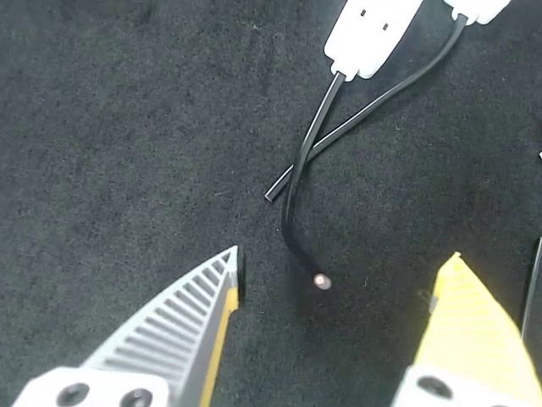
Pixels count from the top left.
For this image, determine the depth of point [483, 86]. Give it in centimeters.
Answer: 19.3 cm
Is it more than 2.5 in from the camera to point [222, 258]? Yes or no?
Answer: yes
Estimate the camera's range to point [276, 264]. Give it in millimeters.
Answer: 175 mm
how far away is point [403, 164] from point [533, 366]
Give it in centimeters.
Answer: 11.0 cm
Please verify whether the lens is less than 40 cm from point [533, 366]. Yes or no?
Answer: yes
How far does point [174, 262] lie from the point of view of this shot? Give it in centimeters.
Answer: 17.2 cm
